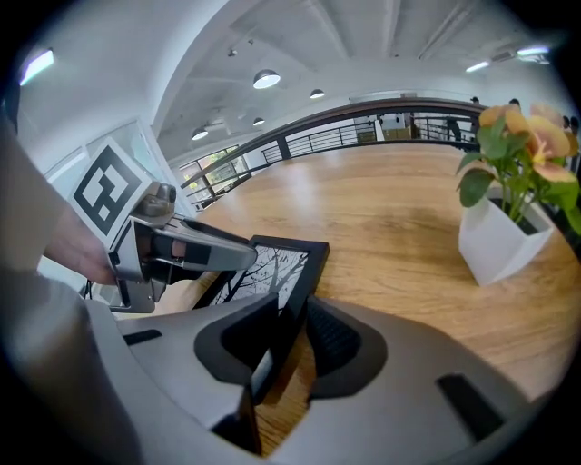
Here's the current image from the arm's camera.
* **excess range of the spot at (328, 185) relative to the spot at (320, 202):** 5.4 centimetres
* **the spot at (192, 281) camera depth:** 17.8 centimetres
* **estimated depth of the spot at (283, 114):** 460.4 centimetres
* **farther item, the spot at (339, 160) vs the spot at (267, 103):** The spot at (267, 103)
